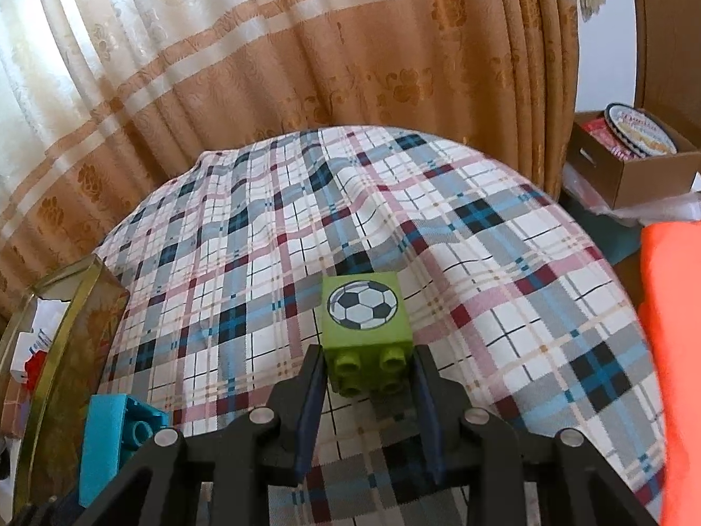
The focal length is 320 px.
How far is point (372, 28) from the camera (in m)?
0.463
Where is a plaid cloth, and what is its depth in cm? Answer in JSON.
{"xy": [521, 313], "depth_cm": 12.8}
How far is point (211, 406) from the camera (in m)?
0.149
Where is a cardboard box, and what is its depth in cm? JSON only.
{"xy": [623, 182], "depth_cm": 54.5}
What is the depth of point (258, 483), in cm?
5.6
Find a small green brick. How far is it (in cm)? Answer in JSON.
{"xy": [366, 329], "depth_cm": 10.7}
